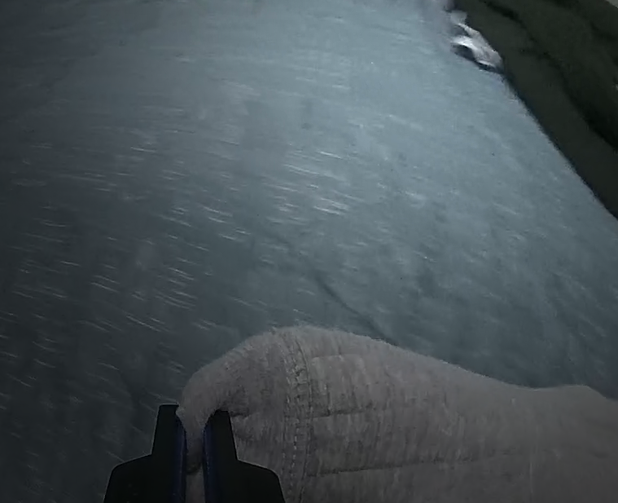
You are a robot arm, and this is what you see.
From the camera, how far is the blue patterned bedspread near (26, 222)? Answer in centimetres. 26.6 centimeters.
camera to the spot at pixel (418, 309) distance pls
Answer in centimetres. 28.8 centimeters.
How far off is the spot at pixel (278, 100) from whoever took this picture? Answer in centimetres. 39.7 centimeters.
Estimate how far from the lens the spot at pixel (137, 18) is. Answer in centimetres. 45.8 centimeters.
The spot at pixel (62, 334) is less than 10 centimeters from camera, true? No.
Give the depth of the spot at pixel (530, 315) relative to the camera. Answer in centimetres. 30.7 centimeters.
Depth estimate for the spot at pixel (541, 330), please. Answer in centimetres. 30.1 centimeters.
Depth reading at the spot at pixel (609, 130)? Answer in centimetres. 47.9 centimeters.
